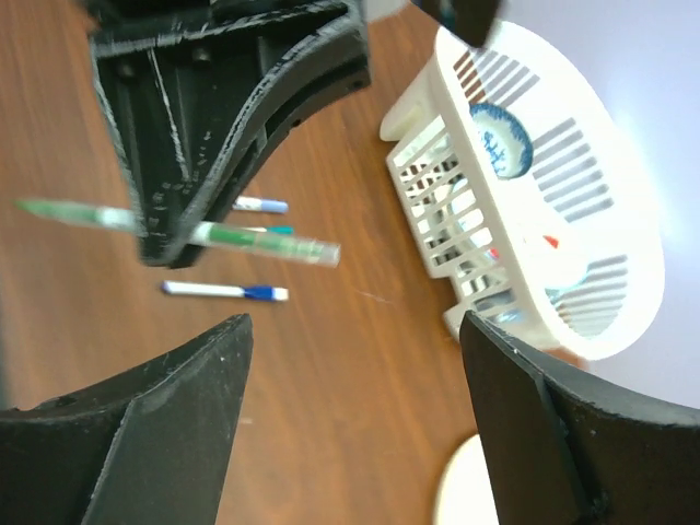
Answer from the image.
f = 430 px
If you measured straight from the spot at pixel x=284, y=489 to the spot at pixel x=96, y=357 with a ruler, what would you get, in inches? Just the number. 7.8
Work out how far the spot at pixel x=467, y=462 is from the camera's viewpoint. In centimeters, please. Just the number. 49.4
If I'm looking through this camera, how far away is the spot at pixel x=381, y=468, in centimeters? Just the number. 44.4
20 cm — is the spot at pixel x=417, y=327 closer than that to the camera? No
